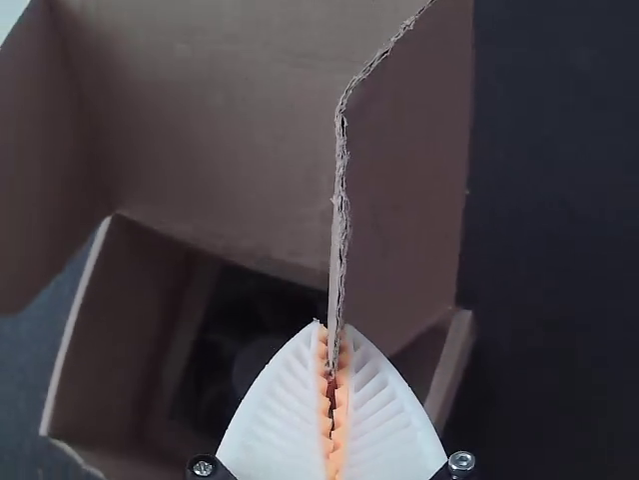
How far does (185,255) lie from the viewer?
312 millimetres

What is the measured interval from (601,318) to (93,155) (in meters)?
0.26

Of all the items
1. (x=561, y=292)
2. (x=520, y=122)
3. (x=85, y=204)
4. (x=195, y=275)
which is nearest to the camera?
(x=85, y=204)

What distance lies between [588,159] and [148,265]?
0.817 ft

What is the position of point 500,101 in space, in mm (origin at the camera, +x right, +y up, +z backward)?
(101, 87, -295)

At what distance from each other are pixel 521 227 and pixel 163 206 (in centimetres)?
18.1

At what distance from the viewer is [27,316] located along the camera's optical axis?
1.201 feet

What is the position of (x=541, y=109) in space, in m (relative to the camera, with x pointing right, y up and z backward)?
(0.124, 0.082, -0.287)

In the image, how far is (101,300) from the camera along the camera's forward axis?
253 mm

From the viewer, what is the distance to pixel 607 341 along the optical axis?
0.25 meters

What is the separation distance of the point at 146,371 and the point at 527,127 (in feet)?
0.86

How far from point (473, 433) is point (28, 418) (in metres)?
0.32

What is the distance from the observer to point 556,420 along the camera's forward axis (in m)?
0.25

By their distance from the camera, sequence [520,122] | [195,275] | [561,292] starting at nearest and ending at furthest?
1. [561,292]
2. [520,122]
3. [195,275]

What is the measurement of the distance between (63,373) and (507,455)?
0.23m

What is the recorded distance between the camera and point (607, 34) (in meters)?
0.28

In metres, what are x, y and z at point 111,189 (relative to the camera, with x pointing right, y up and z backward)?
(-0.101, 0.029, -0.238)

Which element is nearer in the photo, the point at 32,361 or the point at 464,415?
the point at 464,415

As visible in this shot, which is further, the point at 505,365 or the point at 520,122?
the point at 520,122

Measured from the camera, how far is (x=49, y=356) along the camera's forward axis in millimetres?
350

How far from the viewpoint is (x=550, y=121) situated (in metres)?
0.28

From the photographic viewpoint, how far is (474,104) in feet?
0.98

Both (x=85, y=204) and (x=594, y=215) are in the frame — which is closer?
(x=85, y=204)
